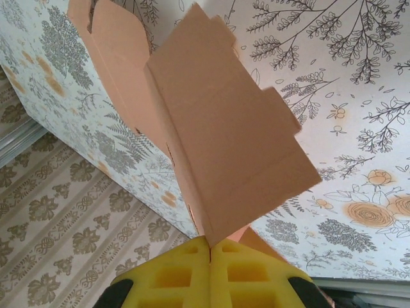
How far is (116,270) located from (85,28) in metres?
0.61

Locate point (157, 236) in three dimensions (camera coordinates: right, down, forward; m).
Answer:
(-0.144, 0.239, 0.724)

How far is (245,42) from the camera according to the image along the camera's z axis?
181 millimetres

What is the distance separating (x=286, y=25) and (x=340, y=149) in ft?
0.36

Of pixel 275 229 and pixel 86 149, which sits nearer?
pixel 275 229

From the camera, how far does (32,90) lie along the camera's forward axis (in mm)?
498

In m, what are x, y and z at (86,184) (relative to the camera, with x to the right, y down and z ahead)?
(-0.347, 0.088, 0.715)

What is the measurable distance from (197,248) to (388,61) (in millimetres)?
150

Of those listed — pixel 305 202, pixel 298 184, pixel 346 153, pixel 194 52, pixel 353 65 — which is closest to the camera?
pixel 298 184

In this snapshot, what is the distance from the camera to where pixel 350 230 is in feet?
0.90

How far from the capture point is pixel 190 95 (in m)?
0.11

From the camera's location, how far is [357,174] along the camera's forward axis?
0.21 meters

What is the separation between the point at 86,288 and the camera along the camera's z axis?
62.1cm

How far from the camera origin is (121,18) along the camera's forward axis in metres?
0.22

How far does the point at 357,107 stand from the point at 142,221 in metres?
0.67

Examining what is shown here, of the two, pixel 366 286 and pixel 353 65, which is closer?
pixel 353 65

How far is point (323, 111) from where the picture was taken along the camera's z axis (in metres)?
0.19
